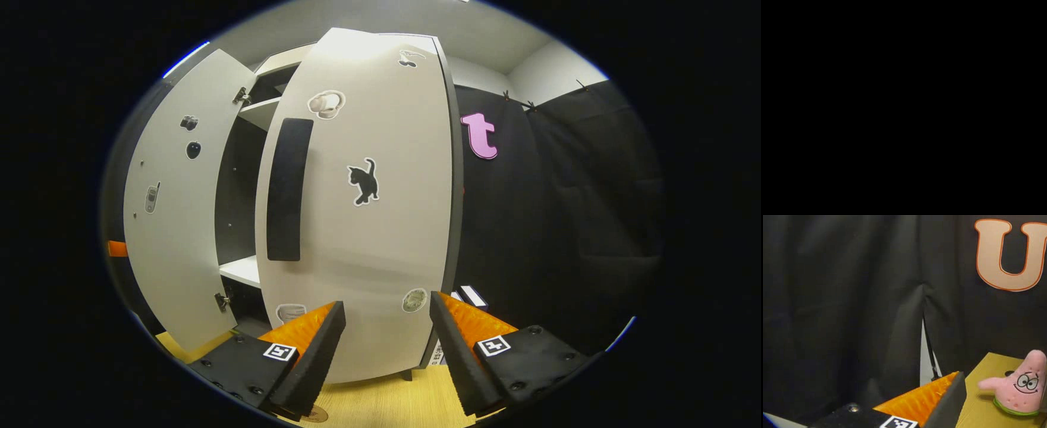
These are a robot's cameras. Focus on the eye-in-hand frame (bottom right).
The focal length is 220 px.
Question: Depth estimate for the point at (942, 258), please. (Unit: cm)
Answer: The range from the camera to the point at (942, 258) is 85.2cm.

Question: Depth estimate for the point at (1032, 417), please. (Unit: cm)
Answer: The range from the camera to the point at (1032, 417) is 48.5cm.

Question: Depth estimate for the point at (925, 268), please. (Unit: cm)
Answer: The range from the camera to the point at (925, 268) is 88.7cm.

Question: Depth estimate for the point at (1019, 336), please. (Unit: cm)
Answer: The range from the camera to the point at (1019, 336) is 78.6cm.

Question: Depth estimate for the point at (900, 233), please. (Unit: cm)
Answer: The range from the camera to the point at (900, 233) is 78.8cm.

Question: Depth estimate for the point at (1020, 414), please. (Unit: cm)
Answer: The range from the camera to the point at (1020, 414) is 47.0cm.

